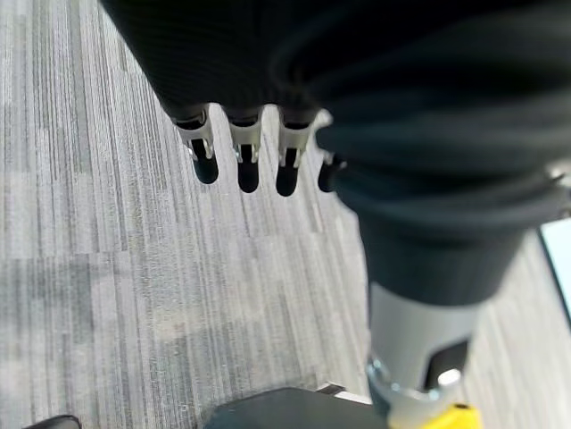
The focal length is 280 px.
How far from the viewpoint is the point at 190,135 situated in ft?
0.440

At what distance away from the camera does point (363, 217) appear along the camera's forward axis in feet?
0.285

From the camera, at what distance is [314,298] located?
2.621 feet

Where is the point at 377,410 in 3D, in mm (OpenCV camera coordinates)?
(41, 86, 134)

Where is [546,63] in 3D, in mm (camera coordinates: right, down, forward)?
(45, -30, 49)

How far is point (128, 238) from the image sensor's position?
1.938ft

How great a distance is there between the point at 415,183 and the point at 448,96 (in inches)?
0.85

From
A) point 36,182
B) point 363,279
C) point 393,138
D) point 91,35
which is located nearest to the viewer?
point 393,138

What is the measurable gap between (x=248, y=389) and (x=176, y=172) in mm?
537

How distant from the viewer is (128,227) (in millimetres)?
596

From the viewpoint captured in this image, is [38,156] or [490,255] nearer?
[490,255]

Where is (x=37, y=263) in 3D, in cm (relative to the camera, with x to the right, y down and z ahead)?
(-46.1, 5.8, 50.5)

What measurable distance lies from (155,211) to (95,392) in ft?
1.191

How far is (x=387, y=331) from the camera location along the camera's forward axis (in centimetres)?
10.9

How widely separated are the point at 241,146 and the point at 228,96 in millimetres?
67

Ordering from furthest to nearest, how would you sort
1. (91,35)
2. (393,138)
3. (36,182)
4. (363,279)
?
(363,279) > (91,35) > (36,182) > (393,138)

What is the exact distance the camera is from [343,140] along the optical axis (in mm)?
66

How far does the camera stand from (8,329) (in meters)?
0.463

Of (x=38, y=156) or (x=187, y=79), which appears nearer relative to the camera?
(x=187, y=79)

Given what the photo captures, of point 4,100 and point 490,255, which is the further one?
point 4,100

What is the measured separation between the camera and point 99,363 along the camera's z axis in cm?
51.7

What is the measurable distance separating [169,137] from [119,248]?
29.5 centimetres

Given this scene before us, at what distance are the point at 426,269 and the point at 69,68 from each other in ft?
2.731
